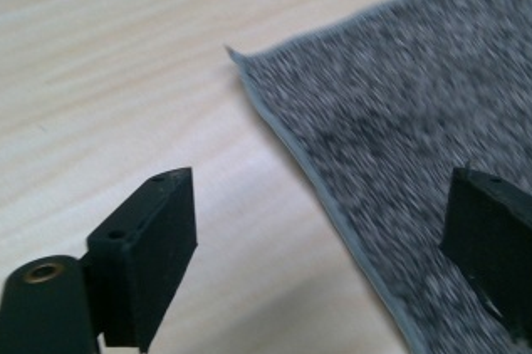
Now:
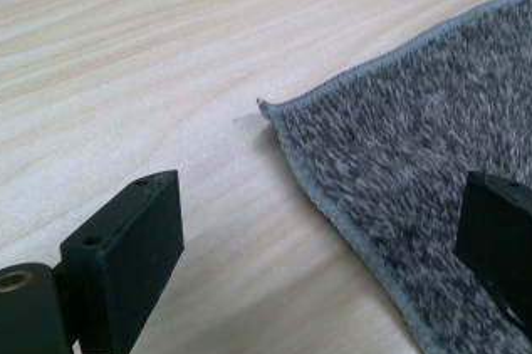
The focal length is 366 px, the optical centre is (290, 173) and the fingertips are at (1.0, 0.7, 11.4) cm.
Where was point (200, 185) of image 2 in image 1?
[209, 165]
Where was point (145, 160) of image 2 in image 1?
[168, 145]
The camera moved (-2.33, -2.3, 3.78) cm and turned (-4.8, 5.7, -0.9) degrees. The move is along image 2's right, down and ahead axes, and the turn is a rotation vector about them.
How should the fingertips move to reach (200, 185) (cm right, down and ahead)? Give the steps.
Match in image 1: (209, 165)
Lens distortion: small
Corrected for the turn = (209, 165) rotated by (4.8, -5.7, 0.9) degrees = (170, 132)
Shift in y = 132 - 185 = -53 px
Pixels from centre = 132 - 173 = -41 px
Depth = (focal length × move down - pixels from centre × move ahead) / shift = (366 × (-2.3) - (-41) × 3.78) / (-53) = (-841.8 - (-154.98)) / (-53) = -686.82 / (-53) = 13.0 cm
Right of the camera = (x - centre x) × depth / focal length = (200 - 290) × 13.0 / 366 = -3.2 cm
Down from the camera = (y - centre y) × depth / focal length = (185 - 173) × 13.0 / 366 = 0.4 cm
Offset = (right, down, depth) - fingertips = (-3.2, 0.4, 13.0) - (1.0, 0.7, 11.4) = (-4.2, -0.3, 1.6) cm
Between the fingers? no
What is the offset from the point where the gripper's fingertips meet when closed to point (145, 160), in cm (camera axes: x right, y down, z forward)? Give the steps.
Match in image 1: (168, 145)
Lens distortion: small
Corrected for the turn = (168, 145) rotated by (4.8, -5.7, 0.9) degrees = (125, 110)
Shift in y = 110 - 160 = -50 px
Pixels from centre = 110 - 173 = -63 px
Depth = (focal length × move down - pixels from centre × move ahead) / shift = (366 × (-2.3) - (-63) × 3.78) / (-50) = (-841.8 - (-238.14)) / (-50) = -603.66 / (-50) = 12.1 cm
Right of the camera = (x - centre x) × depth / focal length = (145 - 290) × 12.1 / 366 = -4.8 cm
Down from the camera = (y - centre y) × depth / focal length = (160 - 173) × 12.1 / 366 = -0.4 cm
Offset = (right, down, depth) - fingertips = (-4.8, -0.4, 12.1) - (1.0, 0.7, 11.4) = (-5.8, -1.1, 0.7) cm
Between the fingers? no
